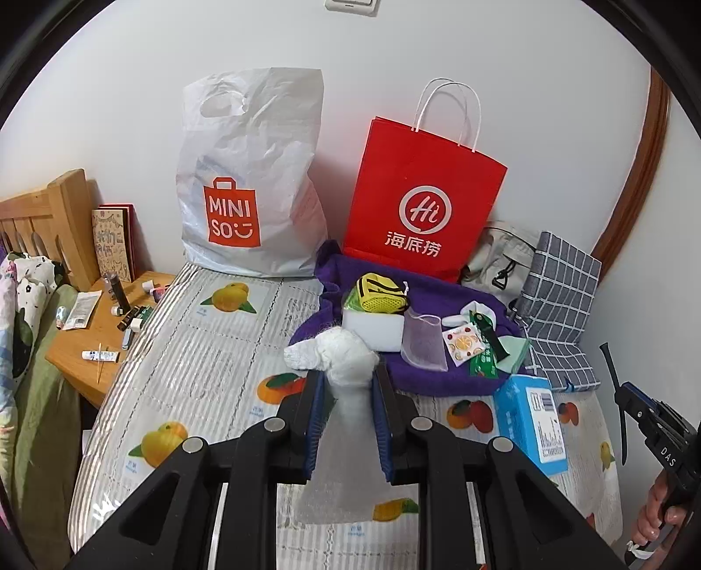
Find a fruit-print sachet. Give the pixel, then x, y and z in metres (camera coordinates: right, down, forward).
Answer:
(462, 344), at (0.184, 0.063, 0.394)

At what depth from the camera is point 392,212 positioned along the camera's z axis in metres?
0.403

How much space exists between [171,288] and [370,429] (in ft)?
1.321

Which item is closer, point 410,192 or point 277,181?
point 277,181

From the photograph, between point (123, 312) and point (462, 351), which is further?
point (123, 312)

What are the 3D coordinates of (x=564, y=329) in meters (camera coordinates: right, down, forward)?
(0.491, 0.055, 0.459)

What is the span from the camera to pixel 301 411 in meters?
0.083

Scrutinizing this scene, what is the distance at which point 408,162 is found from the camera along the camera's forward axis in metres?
0.344

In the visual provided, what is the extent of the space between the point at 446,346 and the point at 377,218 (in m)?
0.233

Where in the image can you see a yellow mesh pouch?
(379,298)

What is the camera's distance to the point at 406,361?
0.347m

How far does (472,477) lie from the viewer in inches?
2.41

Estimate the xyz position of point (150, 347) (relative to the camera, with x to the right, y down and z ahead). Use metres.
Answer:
(-0.267, 0.058, 0.295)

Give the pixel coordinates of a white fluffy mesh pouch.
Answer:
(346,382)

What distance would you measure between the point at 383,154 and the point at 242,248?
0.242 metres

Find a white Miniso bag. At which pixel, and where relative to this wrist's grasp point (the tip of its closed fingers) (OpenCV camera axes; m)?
(250, 184), offset (-0.116, -0.181, 0.160)

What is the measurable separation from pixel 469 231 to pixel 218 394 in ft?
1.465

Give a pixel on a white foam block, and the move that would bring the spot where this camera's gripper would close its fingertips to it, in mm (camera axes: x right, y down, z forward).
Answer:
(373,331), offset (35, 0, 217)

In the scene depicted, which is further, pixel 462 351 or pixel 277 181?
pixel 462 351

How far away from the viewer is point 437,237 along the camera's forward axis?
42.4 centimetres

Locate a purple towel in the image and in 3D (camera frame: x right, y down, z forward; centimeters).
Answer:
(423, 383), at (9.9, 10.0, 32.4)

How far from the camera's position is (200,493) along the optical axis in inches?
1.94

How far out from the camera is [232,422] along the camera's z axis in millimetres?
262
